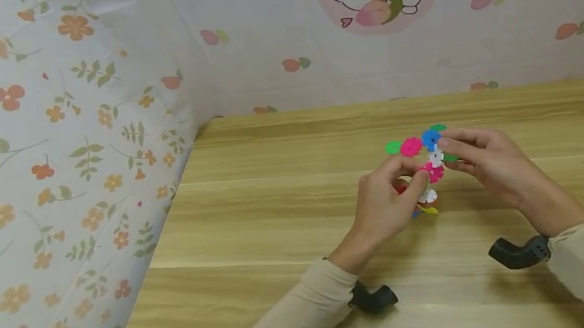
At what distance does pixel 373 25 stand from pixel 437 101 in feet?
0.708

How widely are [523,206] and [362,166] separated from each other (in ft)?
0.982

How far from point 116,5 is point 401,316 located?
59.1 cm

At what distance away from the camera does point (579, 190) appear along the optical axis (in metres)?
0.513

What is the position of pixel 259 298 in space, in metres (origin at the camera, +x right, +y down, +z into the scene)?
(-0.045, 0.215, 0.577)

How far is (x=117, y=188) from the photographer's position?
0.623m

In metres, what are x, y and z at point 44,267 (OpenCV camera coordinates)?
(-0.311, 0.143, 0.526)

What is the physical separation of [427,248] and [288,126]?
37.3 centimetres

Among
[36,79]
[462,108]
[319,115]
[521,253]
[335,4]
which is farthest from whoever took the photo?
[319,115]

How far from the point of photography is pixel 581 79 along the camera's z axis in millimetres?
611

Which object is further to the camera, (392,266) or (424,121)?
(424,121)

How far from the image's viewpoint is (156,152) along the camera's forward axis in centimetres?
71.4

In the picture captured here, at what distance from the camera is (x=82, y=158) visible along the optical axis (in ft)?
1.847

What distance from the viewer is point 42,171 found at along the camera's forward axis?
51.9cm

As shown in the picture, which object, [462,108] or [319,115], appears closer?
[462,108]

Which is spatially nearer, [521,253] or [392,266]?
[521,253]

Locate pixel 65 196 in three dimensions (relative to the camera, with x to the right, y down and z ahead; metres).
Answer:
(-0.303, 0.047, 0.550)

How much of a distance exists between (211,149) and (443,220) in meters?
0.460

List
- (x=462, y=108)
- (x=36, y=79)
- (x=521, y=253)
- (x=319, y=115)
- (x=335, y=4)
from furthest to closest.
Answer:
(x=319, y=115)
(x=462, y=108)
(x=335, y=4)
(x=36, y=79)
(x=521, y=253)

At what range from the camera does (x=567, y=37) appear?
0.554 metres

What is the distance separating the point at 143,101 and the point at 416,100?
492 millimetres

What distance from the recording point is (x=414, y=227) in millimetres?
558

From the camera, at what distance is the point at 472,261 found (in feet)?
1.639
